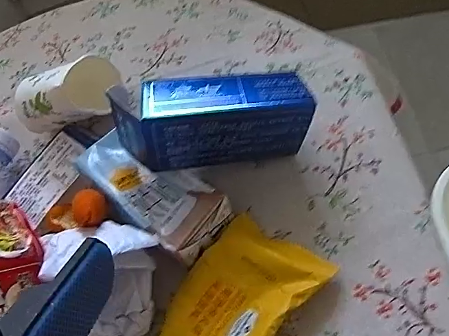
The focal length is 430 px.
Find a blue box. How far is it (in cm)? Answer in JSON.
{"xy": [193, 121], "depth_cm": 25.5}
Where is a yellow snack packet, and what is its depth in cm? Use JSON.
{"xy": [227, 310], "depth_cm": 23.5}
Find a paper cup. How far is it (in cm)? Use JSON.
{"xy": [60, 96], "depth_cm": 29.0}
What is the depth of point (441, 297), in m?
0.228
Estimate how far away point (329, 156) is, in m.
0.305
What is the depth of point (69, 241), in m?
0.224
